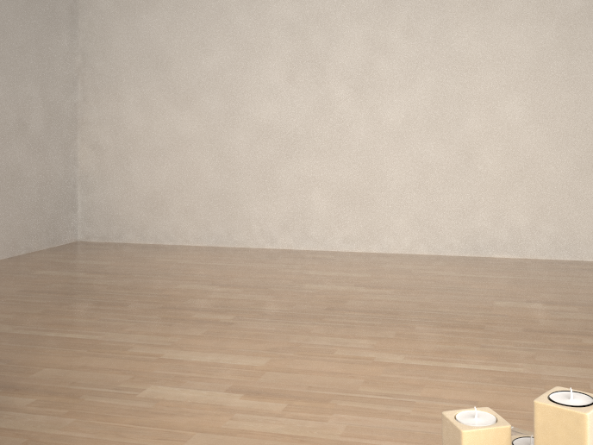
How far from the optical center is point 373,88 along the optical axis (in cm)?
454

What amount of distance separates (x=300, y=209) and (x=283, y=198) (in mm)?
133

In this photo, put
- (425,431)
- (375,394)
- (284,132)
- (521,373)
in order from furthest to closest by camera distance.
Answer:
(284,132) → (521,373) → (375,394) → (425,431)

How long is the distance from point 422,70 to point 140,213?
82.7 inches

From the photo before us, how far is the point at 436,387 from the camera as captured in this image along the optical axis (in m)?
2.27

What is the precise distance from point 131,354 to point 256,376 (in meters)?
0.50

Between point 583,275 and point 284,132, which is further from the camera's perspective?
point 284,132

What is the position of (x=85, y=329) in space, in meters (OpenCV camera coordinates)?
(-0.79, 0.39, 2.99)

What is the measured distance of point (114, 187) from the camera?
5.18m

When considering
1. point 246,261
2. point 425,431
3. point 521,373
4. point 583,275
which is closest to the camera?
point 425,431

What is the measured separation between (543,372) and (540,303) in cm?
95

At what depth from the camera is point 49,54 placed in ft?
16.0

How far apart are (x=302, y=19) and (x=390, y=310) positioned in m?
2.20

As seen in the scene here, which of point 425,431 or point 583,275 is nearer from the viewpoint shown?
point 425,431

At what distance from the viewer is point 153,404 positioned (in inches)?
86.4

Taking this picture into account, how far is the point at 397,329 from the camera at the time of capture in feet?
9.56

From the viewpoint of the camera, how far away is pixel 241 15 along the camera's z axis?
4.76m

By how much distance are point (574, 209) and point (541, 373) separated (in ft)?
7.00

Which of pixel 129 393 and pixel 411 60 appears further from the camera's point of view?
pixel 411 60

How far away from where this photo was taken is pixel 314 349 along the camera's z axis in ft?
8.76

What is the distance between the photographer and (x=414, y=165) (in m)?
4.52

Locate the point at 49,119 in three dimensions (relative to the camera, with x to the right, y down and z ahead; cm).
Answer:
(-159, -67, 492)

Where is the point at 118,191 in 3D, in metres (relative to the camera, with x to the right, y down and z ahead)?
(-1.19, -0.22, 5.18)
